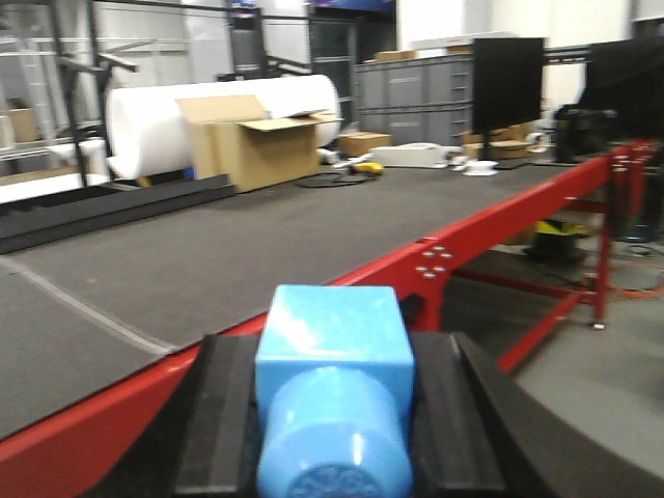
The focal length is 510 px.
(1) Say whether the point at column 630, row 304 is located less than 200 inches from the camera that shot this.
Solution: Yes
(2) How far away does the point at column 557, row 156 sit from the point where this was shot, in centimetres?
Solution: 209.9 centimetres
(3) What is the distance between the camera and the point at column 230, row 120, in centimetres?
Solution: 205.5 centimetres
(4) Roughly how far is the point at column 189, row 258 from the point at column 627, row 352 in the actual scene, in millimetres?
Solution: 1801 millimetres
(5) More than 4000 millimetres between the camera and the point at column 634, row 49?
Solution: No
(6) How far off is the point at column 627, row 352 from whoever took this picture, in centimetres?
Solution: 209.0 centimetres
